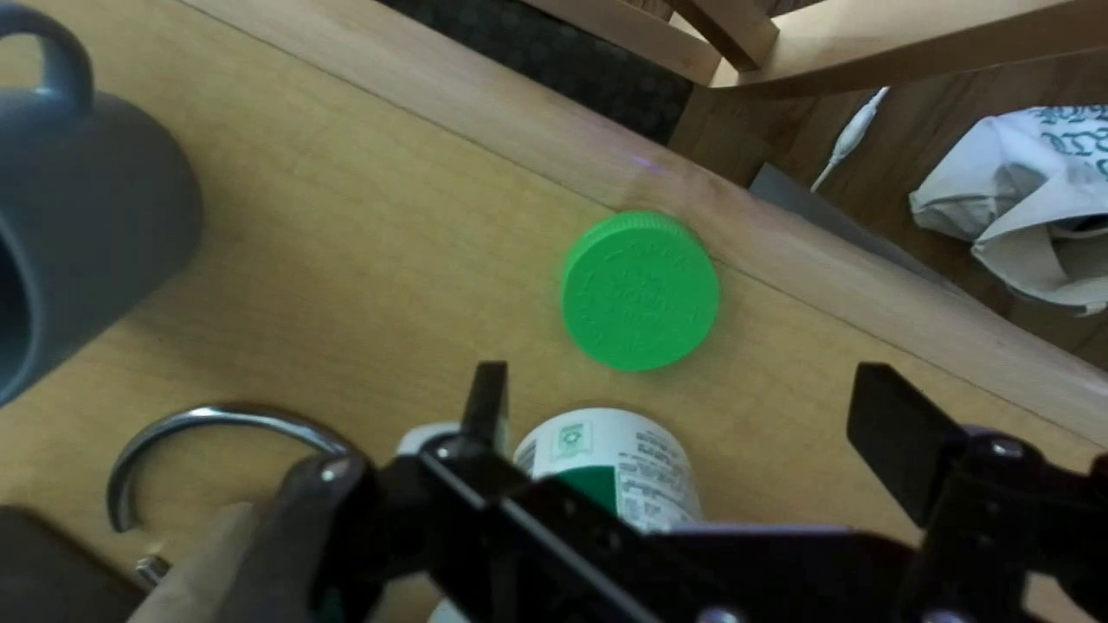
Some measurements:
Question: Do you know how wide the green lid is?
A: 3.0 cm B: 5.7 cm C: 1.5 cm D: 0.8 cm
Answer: B

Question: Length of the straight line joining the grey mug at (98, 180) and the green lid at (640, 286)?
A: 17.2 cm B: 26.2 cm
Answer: A

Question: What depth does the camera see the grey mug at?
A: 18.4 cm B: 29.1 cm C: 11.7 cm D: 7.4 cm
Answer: A

